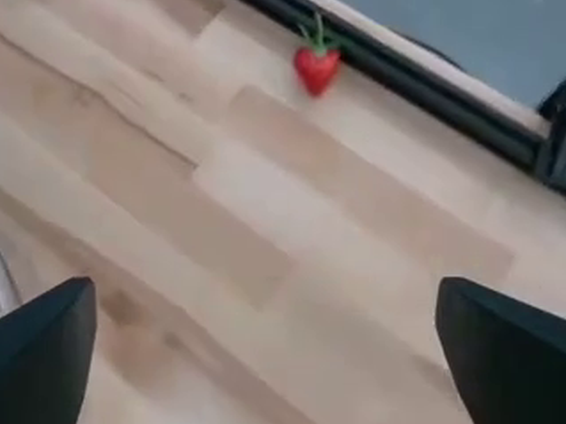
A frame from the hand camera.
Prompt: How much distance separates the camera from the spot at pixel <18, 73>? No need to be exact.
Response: 44 cm

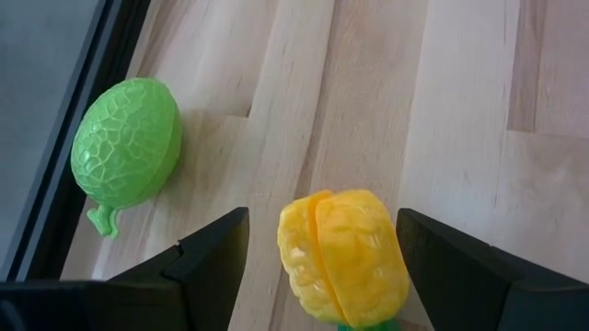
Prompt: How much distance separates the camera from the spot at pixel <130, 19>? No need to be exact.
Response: 20 cm

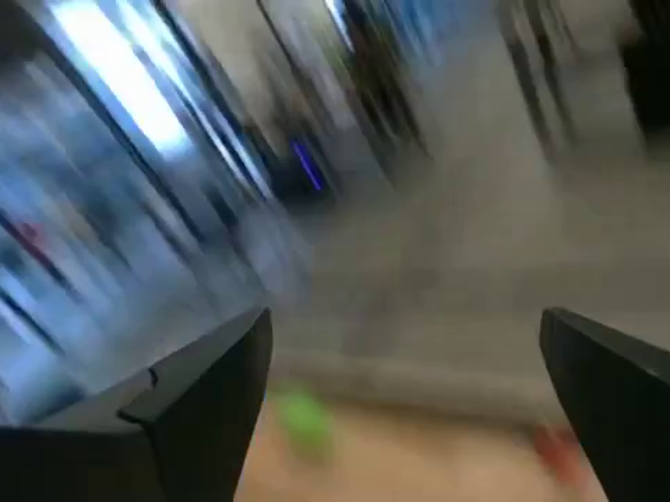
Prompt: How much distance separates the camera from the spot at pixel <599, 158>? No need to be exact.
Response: 214 cm

